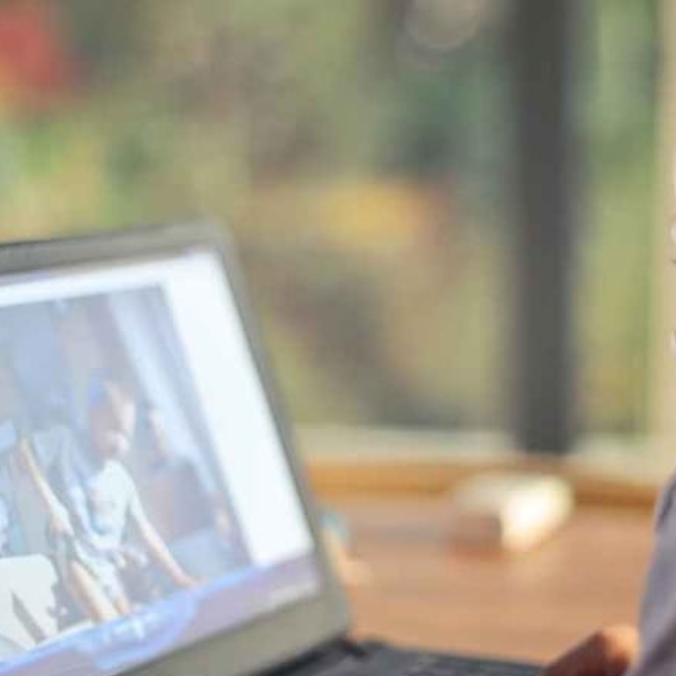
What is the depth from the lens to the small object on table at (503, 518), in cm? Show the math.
Edge pixels: (448, 512), (572, 512)
Real size across the view ≈ 11.4 cm
Apparent size = 572 - 448 = 124 px
Focal length ≈ 1750 px
Depth = focal length · real size / apparent size = 1750 · 11.4 / 124 = 160.9 cm
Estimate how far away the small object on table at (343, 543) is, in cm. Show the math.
Edge pixels: (326, 509), (361, 585)
Real size across the view ≈ 7.2 cm
Apparent size = √((361 - 326)² + (585 - 509)²) = 84 px
Depth = focal length · real size / apparent size = 1750 · 7.2 / 84 = 150.0 cm
